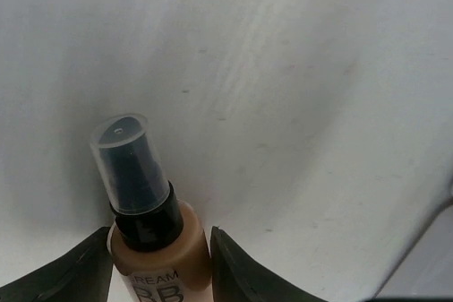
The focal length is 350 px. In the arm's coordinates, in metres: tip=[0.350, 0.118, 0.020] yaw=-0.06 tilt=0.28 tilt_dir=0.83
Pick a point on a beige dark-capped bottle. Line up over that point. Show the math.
Beige dark-capped bottle: pixel (158, 253)
Going straight down, the gripper lands at: (161, 234)
Error right in the image: about -0.004 m
Error up in the image: about 0.016 m (measured parallel to the ground, though from here the point appears below the landing spot)
Image right, in the arm's axes = (cos(yaw), sin(yaw)) = (cos(-0.06), sin(-0.06)) = (0.998, -0.060)
Image up, in the arm's axes = (-sin(yaw), cos(yaw)) = (0.060, 0.998)
Move = error right * image right + error up * image up = -0.004 * (0.998, -0.060) + 0.016 * (0.060, 0.998) = (-0.003, 0.016) m
New position = tip + move = (0.350, 0.118) + (-0.003, 0.016) = (0.347, 0.134) m
Length of the move = sqrt((-0.003)^2 + 0.016^2) = 0.016 m
Lined up before the move (within 0.02 m)? 0.016 < 0.02, so yes
